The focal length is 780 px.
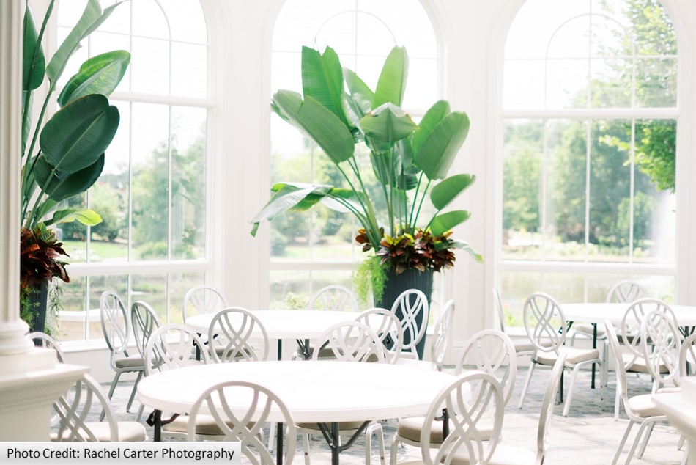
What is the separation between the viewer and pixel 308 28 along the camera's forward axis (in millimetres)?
6809

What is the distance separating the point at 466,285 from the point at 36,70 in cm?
399

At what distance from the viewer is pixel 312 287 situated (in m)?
6.80

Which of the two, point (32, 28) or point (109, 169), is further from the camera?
point (109, 169)

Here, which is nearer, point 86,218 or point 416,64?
point 86,218

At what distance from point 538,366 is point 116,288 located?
377 cm

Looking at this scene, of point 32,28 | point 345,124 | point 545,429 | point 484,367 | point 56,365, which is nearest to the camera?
point 56,365

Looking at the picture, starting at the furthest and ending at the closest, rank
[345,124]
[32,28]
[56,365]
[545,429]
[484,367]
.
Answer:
[345,124], [32,28], [484,367], [545,429], [56,365]

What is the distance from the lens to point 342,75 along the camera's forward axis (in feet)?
19.9

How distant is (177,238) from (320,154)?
1421mm

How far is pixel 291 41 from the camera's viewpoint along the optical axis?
22.2 ft

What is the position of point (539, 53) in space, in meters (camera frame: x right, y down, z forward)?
(1.70, -1.59, 6.97)

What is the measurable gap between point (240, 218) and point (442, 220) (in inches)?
65.9

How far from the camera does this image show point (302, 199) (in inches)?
244

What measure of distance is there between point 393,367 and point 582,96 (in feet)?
14.7

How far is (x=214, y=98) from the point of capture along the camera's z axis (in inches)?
257

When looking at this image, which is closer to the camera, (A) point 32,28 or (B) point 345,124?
(A) point 32,28

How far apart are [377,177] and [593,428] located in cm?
253

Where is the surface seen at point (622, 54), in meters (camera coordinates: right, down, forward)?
(2.41, -1.56, 6.89)

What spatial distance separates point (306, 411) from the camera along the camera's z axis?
2469 millimetres

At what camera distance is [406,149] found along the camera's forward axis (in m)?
6.12

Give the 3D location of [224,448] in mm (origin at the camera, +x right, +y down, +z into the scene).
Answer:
(-249, 434, 1577)

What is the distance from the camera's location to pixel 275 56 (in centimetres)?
673
